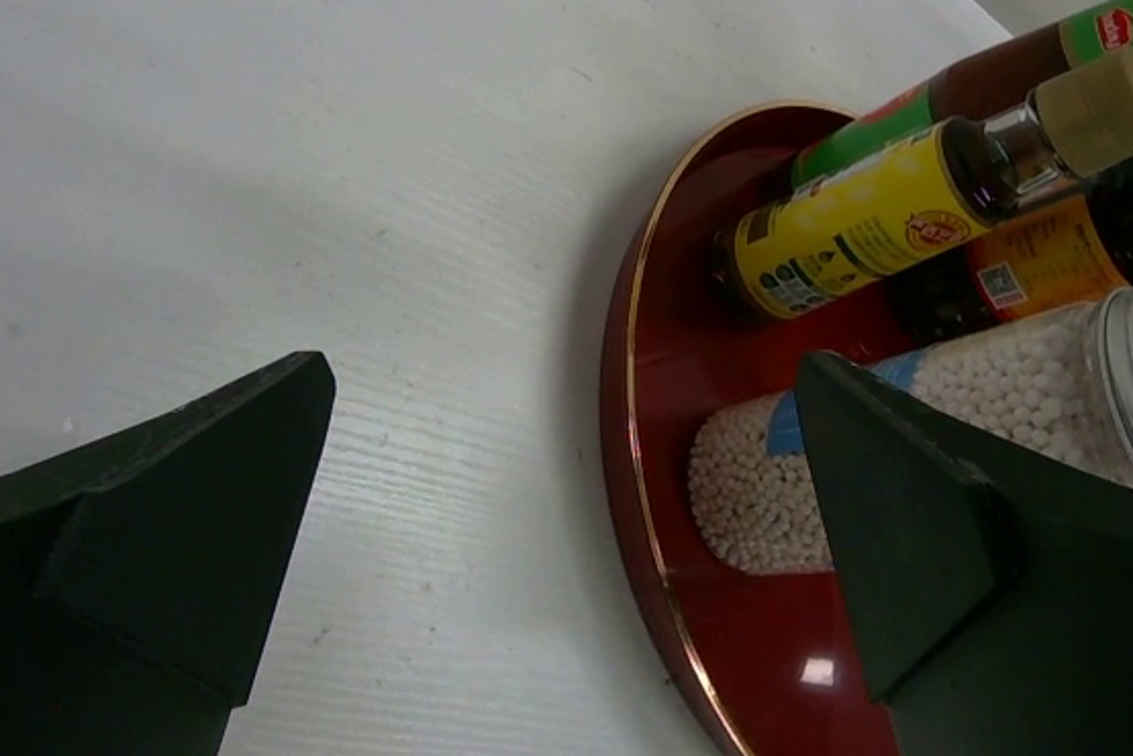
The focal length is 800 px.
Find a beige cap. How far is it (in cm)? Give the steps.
Position in the image: (1105, 111)
Edge pixels: (1085, 64), (1126, 157)
Size in pixels = √((1126 − 1085)² + (157 − 64)²) = 102 px
Actual size ≈ 2.7 cm
Distance from the camera = focal length × actual size / size in pixels = 800 × 2.7 / 102 = 21.2 cm
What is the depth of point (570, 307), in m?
0.271
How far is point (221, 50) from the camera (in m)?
0.228
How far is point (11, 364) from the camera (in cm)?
17.5
